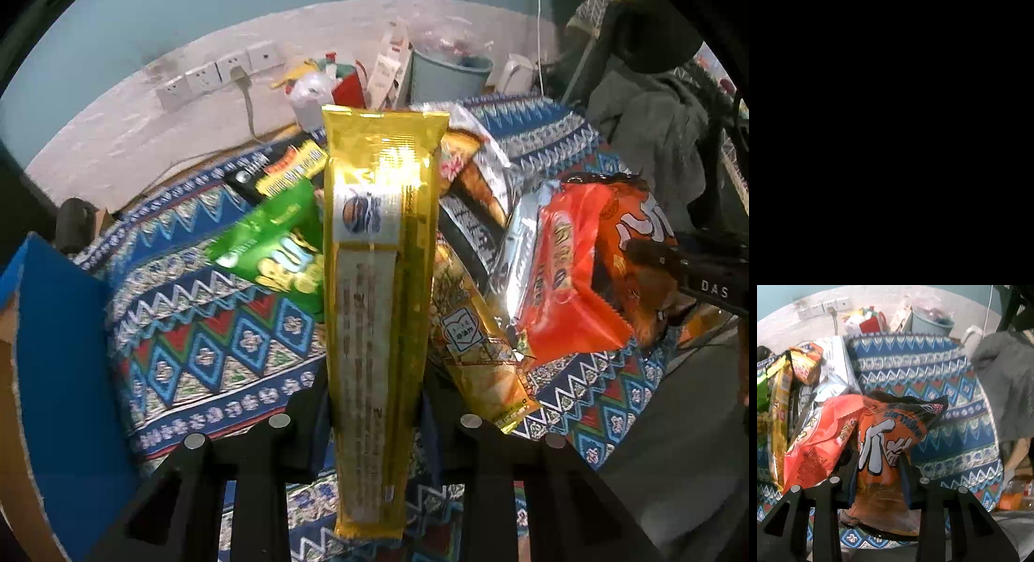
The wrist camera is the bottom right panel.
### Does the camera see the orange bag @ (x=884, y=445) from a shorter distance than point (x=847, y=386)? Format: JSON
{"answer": true}

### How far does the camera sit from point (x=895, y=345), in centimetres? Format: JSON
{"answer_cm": 24.0}

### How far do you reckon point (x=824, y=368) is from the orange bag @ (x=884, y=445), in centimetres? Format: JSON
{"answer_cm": 15.6}

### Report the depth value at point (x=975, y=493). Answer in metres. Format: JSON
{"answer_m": 0.164}

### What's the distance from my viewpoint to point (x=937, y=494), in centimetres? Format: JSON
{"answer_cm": 6.5}

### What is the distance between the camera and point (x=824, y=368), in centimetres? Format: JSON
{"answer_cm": 16.5}

